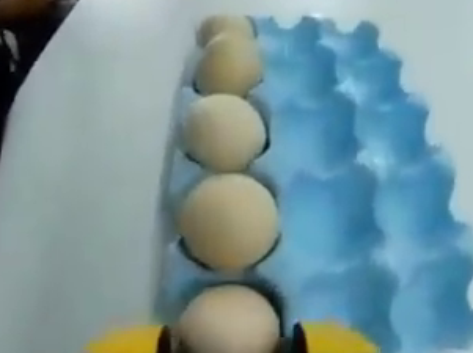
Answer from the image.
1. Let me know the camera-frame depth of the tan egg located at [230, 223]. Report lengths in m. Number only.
0.123
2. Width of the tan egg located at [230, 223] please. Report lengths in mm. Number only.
40
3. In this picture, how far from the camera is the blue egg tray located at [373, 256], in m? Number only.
0.127
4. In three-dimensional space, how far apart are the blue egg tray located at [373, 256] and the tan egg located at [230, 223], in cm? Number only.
6.3
